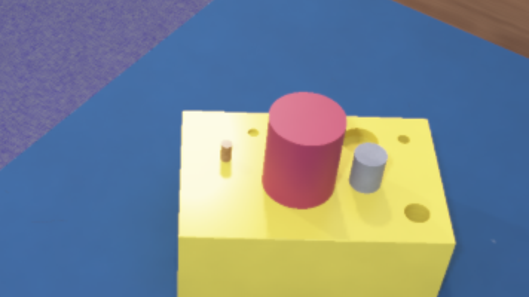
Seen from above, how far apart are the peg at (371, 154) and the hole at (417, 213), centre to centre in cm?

4

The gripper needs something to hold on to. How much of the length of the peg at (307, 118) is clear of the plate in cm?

6

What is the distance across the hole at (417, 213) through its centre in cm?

2

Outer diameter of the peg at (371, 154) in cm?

2

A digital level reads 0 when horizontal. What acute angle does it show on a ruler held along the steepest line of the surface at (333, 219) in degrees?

0

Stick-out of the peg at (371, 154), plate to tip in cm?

3

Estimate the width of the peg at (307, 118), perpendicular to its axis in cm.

5

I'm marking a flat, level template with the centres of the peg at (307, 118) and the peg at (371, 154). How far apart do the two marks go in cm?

5

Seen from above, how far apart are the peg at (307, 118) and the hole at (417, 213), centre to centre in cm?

9

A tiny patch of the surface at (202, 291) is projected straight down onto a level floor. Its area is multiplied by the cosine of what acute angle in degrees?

90

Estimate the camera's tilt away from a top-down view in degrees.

46

